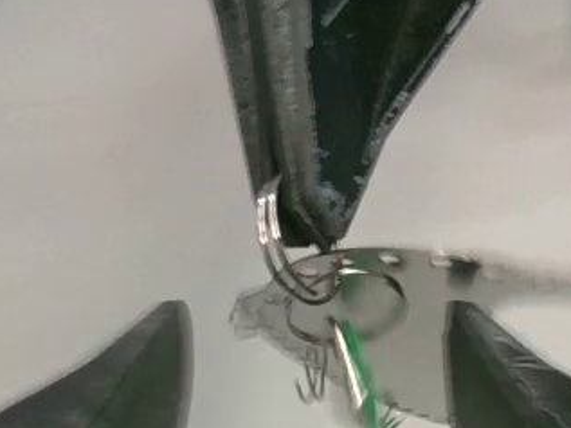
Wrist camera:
**Estimate the distance between the camera and the surface at [489, 9]. In millimeters, please. No need to be exact. Don't use digits.**
Six hundred fifty-seven millimetres

**Estimate the distance between the camera and the surface at [26, 259]. In millimeters, please. No need to be exact. Don't use digits.**
Seven hundred thirty-nine millimetres

**Estimate the distance between the camera and the surface at [416, 245]. In millimeters, please. No need to be exact. Don't use digits.**
Five hundred seventy-five millimetres

**Estimate the distance between the camera and the surface at [199, 342]. In millimeters, please. No need to be exact. Don't use digits.**
Six hundred fourteen millimetres

